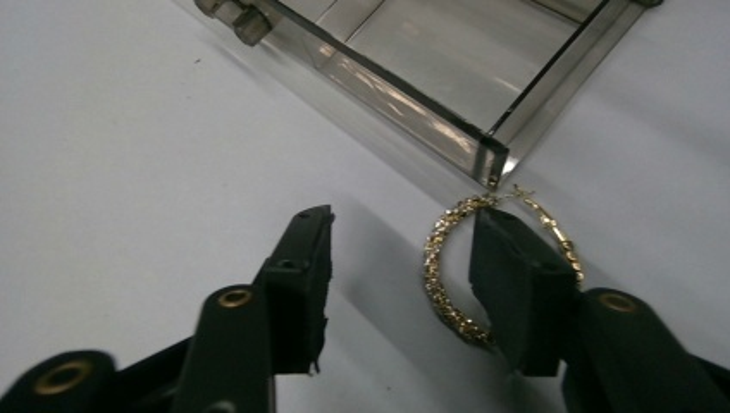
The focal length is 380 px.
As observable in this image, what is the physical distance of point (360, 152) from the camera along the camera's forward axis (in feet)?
0.416

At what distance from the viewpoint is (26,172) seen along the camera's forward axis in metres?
0.155

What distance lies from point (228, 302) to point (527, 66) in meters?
0.117

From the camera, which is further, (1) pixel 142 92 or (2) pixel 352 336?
(1) pixel 142 92

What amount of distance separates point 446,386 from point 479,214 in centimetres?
4.8

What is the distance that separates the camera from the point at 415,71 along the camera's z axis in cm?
13.2

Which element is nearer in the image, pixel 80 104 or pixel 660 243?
pixel 660 243

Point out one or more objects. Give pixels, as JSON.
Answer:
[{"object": "gold hoop earring", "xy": [448, 279]}]

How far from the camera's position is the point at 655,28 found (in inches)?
4.70

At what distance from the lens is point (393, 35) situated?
139 millimetres

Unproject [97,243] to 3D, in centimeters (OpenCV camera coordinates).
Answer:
(-9.9, 1.4, 13.7)

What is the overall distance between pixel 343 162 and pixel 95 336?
4.03 inches

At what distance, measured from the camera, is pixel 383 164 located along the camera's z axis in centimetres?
12.4

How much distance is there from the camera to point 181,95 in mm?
151

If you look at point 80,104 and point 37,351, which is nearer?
point 37,351

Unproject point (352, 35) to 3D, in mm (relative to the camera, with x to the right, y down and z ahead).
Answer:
(-5, -66, 143)

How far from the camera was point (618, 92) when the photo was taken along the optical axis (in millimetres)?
115
